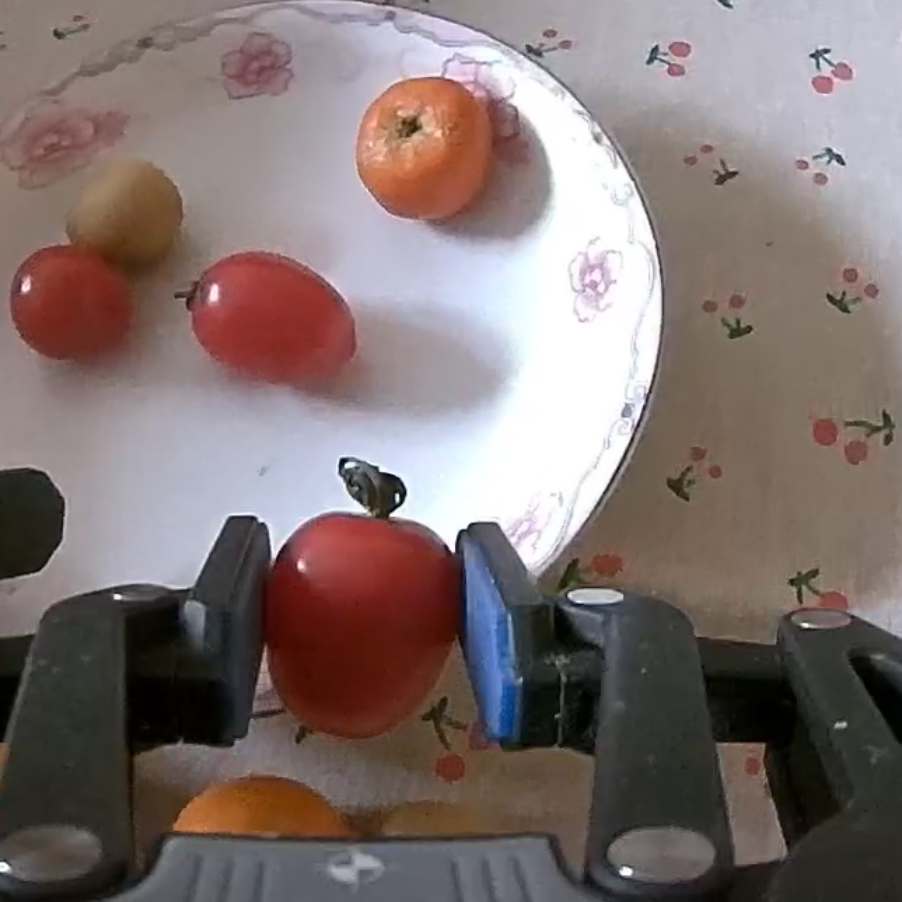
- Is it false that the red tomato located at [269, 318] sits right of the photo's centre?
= yes
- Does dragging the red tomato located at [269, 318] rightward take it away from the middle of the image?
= no
